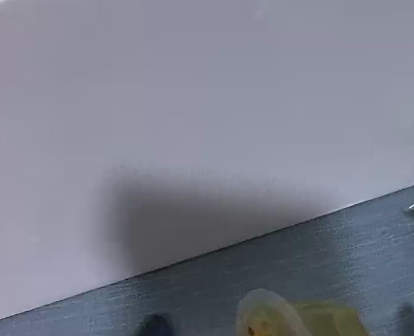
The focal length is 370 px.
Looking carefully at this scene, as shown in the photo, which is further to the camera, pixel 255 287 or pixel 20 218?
pixel 255 287

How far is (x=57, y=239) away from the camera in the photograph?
4.76 inches

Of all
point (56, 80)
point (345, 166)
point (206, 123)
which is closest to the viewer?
point (56, 80)

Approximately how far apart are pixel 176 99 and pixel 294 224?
0.285ft

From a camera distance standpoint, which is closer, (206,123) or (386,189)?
(206,123)

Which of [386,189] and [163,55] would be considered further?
[386,189]

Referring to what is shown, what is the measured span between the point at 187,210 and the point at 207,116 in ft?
0.130

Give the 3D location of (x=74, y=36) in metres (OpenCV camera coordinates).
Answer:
(-0.031, -0.030, 0.077)

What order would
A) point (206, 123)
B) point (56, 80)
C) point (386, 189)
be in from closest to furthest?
1. point (56, 80)
2. point (206, 123)
3. point (386, 189)

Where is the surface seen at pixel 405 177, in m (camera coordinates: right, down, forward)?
(0.092, 0.003, 0.157)

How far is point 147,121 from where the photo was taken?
0.099 m

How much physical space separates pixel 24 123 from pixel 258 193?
8.5cm

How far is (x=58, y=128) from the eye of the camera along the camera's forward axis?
9.2 centimetres

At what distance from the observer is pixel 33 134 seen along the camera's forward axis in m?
0.091

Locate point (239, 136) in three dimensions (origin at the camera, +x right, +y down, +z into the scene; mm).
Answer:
(10, -9, 113)

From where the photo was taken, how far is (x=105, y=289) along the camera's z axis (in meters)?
0.149

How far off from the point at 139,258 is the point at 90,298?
3.1cm

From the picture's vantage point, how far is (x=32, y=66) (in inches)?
3.08

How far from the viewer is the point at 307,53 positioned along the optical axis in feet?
0.317

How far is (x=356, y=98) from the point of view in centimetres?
11.3

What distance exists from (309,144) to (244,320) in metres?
0.063

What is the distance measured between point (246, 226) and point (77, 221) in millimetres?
67

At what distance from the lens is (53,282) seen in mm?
136
